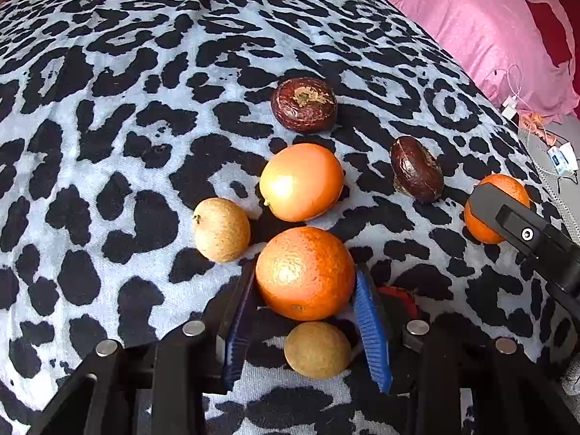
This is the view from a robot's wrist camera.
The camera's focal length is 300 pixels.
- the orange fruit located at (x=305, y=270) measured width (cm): 3.7
